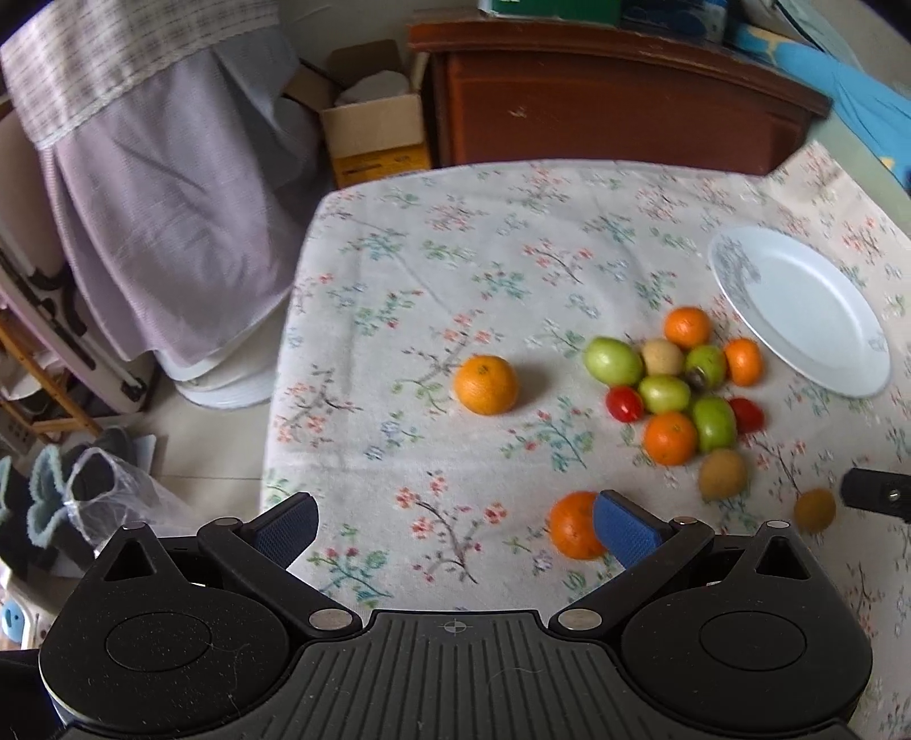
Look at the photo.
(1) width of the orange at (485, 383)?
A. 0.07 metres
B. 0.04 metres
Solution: B. 0.04 metres
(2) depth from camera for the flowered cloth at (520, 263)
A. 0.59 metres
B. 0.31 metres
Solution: B. 0.31 metres
